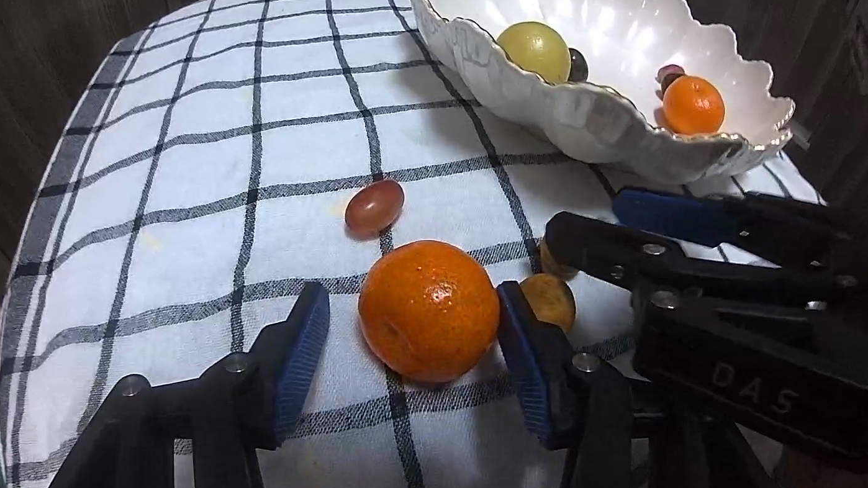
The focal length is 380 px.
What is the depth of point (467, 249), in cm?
15.7
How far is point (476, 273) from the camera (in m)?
0.106
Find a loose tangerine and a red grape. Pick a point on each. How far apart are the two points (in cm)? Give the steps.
Loose tangerine: pixel (429, 309), depth ≈ 9.7 cm
Red grape: pixel (373, 208), depth ≈ 15.4 cm
Gap in the image plane ≈ 3.1 cm
Depth gap = 15.4 - 9.7 = 5.7 cm
Total distance = sqrt(gap in the image plane^2 + depth gap^2) = sqrt(3.1^2 + 5.7^2) = 6.5 cm
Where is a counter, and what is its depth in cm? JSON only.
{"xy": [198, 143], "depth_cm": 18.6}
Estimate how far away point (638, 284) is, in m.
0.082
